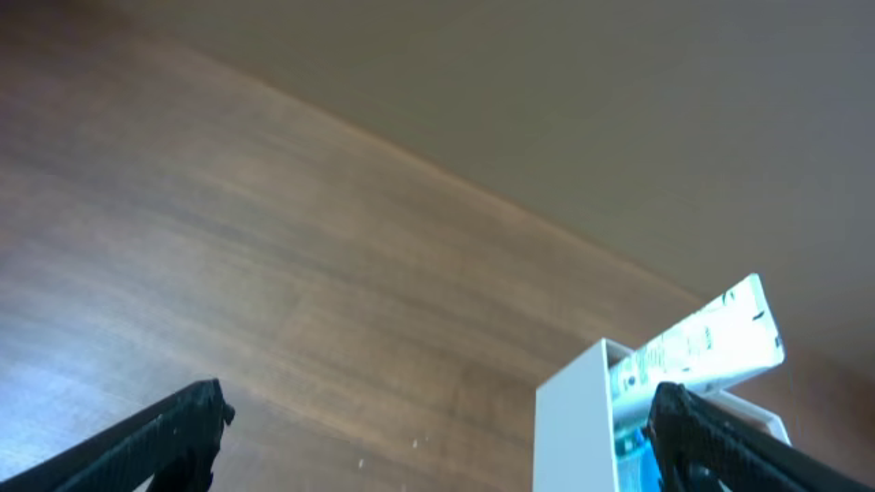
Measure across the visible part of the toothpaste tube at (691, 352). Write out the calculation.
True span: about 12.4 cm
Endpoints: (611, 389), (772, 316)
Span in pixels = sqrt((772 - 611)^2 + (389 - 316)^2) = 177 px
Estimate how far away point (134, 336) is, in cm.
32.1
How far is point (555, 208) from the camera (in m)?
0.604
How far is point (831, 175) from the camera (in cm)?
48.7
